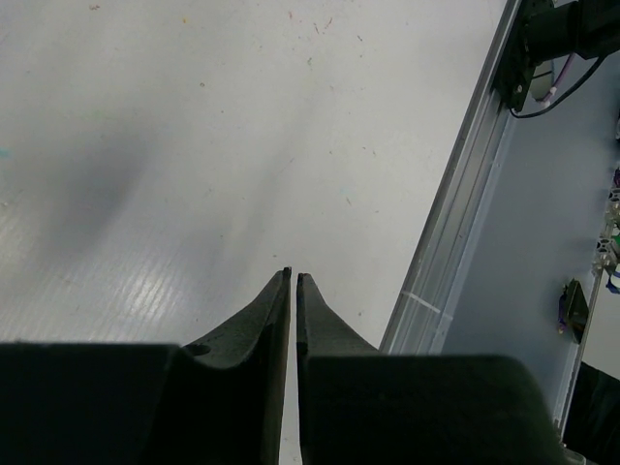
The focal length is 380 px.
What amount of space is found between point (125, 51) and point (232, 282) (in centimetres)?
17.5

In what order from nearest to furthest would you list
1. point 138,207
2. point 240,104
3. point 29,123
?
point 29,123 → point 138,207 → point 240,104

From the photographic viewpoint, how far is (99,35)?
9.15 inches

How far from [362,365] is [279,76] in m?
0.311

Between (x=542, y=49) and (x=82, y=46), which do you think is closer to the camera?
(x=82, y=46)

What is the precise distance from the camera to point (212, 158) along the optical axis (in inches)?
11.04

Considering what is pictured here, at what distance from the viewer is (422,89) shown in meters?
0.417

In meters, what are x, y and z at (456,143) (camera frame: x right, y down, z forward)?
(0.181, -0.111, 0.461)

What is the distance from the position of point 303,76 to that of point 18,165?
21.7 cm

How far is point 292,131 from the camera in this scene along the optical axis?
32.0 centimetres

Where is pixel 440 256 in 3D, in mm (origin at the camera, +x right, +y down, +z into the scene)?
(158, 25, 453)

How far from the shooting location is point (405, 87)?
40.0cm

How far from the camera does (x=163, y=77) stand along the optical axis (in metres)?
0.256

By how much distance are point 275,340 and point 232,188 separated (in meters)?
0.223

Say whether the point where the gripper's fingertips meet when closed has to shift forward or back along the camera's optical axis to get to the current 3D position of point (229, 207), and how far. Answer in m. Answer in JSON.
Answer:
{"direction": "forward", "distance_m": 0.141}

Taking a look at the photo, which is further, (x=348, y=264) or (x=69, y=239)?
(x=348, y=264)

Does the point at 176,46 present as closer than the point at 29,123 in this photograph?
No

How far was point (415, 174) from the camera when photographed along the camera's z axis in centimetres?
41.8

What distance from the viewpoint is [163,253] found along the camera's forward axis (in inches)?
10.38

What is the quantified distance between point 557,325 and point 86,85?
772mm

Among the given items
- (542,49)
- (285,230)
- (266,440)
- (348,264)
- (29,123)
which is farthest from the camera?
(542,49)

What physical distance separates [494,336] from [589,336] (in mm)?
407

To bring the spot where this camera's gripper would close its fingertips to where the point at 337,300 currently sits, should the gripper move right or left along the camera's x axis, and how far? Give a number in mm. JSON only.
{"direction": "right", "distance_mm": 34}

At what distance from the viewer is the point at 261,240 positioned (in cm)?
30.9

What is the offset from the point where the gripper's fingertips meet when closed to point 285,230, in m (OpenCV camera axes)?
(-0.014, -0.022, 0.173)

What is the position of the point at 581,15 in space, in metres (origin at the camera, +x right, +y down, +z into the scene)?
(0.330, -0.264, 0.453)

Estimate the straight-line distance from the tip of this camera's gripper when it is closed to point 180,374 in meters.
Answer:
0.115
